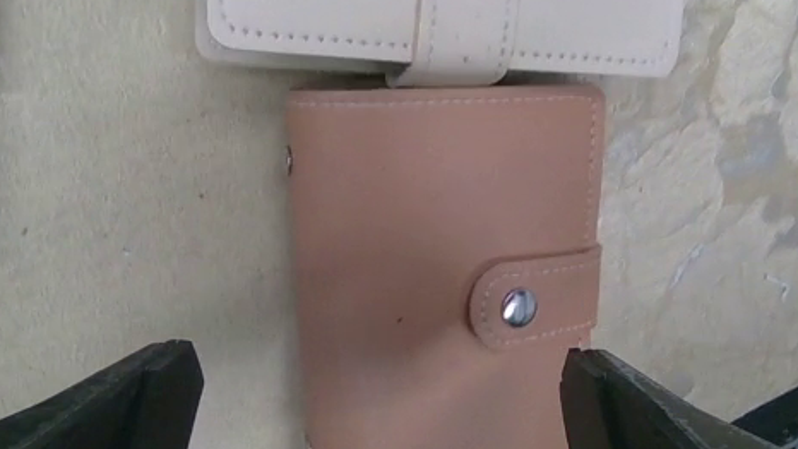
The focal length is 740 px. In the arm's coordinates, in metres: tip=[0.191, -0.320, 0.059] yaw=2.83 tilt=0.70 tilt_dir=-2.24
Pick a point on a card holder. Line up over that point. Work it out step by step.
Card holder: at (434, 287)
Going straight down, the gripper lands at: (352, 323)
Error right in the picture ≈ 0.019 m
Error up in the picture ≈ 0.007 m
Picture right, in the arm's axes = (cos(yaw), sin(yaw)) = (cos(2.83), sin(2.83)) = (-0.952, 0.307)
Picture up, in the arm's axes = (-sin(yaw), cos(yaw)) = (-0.307, -0.952)
Move = error right × picture right + error up × picture up = 0.019 × (-0.952, 0.307) + 0.007 × (-0.307, -0.952) = (-0.020, -0.001) m
Goal = tip + move = (0.191, -0.320) + (-0.020, -0.001) = (0.171, -0.321) m
Distance to move = √((-0.020)² + (-0.001)²) = 0.02002 m
Lined up already (within 0.02 m)? 0.02002 ≥ 0.02, so no
